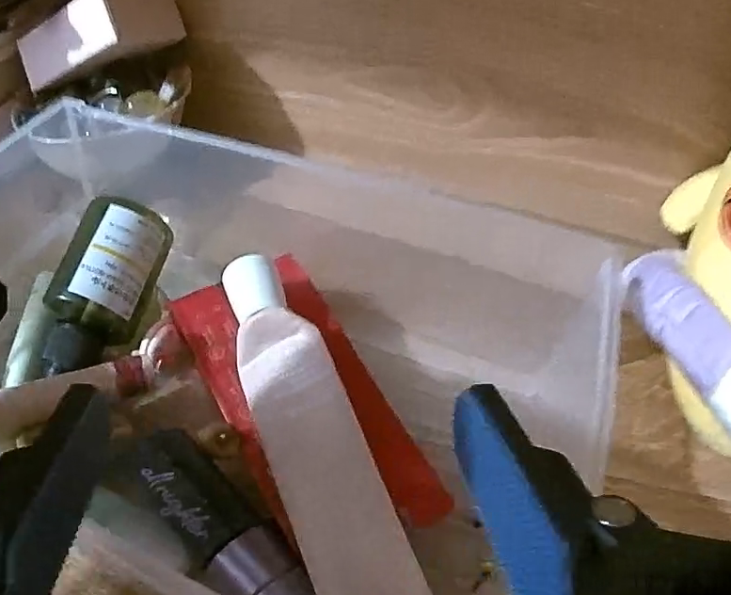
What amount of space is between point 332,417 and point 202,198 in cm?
12.2

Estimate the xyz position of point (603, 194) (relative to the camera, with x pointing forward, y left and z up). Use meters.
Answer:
(0.306, -0.136, 0.055)

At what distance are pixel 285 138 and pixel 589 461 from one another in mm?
272

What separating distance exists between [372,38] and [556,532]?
0.900 feet

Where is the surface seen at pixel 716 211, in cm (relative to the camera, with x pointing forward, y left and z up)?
(20.5, -14.6, 3.1)

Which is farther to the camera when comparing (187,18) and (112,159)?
(187,18)

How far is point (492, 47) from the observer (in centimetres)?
27.2

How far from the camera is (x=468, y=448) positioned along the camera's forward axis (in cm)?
11.0

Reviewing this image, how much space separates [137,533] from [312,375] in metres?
0.08

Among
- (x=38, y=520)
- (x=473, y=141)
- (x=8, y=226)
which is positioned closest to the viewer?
(x=38, y=520)

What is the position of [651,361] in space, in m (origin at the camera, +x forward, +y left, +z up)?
(0.259, -0.141, -0.033)

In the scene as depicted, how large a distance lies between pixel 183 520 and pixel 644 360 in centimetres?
21.7

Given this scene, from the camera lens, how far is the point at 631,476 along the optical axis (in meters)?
0.22

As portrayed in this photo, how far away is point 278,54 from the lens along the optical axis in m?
0.31

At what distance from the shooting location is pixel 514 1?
253 millimetres

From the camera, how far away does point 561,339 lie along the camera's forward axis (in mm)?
229

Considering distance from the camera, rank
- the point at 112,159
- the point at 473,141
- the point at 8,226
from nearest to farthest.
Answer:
1. the point at 8,226
2. the point at 112,159
3. the point at 473,141

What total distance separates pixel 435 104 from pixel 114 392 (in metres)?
0.22

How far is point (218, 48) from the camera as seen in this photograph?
31.7cm

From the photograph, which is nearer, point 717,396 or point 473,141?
point 717,396

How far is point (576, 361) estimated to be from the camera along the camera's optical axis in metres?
0.20

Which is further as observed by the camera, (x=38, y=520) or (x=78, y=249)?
(x=78, y=249)

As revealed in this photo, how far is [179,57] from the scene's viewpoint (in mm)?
313
